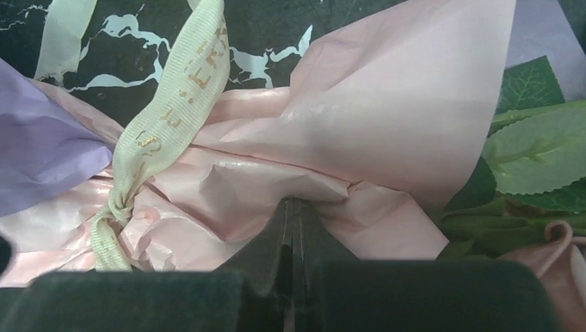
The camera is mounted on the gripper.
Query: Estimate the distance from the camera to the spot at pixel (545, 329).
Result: 3.0 cm
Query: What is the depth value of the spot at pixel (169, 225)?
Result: 13.4 cm
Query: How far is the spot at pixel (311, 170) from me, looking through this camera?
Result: 12.2 cm
